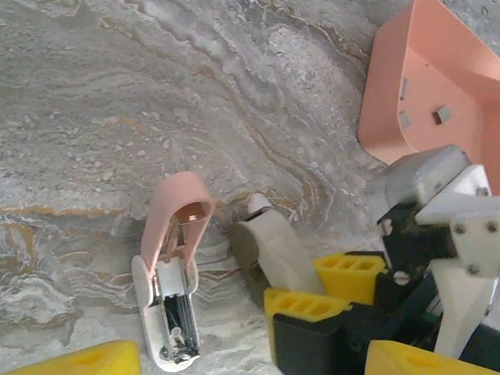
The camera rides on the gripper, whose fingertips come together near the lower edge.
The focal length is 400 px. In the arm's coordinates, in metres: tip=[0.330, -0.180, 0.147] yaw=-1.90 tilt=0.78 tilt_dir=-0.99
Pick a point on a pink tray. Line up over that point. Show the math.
Pink tray: pixel (431, 63)
Where the gripper would land: (122, 313)
Gap right in the picture ≈ 0.269 m
Gap up in the picture ≈ 0.211 m
Picture right, in the arm's axes = (cos(yaw), sin(yaw)) = (cos(-1.90), sin(-1.90)) = (-0.323, -0.946)
Picture up, in the arm's axes = (-sin(yaw), cos(yaw)) = (0.946, -0.323)
Move = gap right * picture right + gap up * picture up = 0.269 * (-0.323, -0.946) + 0.211 * (0.946, -0.323) = (0.113, -0.323) m
Target = tip + move = (0.330, -0.180) + (0.113, -0.323) = (0.443, -0.503) m
Length of the move = sqrt(0.113^2 + (-0.323)^2) = 0.342 m
Already lined up (within 0.02 m)? 0.342 >= 0.02, so no
